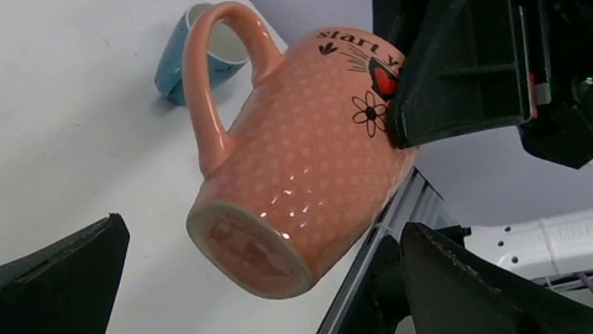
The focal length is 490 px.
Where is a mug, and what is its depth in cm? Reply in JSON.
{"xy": [302, 171], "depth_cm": 14.8}
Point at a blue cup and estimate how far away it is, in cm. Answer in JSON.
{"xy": [172, 64], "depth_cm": 50.9}
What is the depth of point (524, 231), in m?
0.498
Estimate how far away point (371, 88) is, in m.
0.164
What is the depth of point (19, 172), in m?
0.418
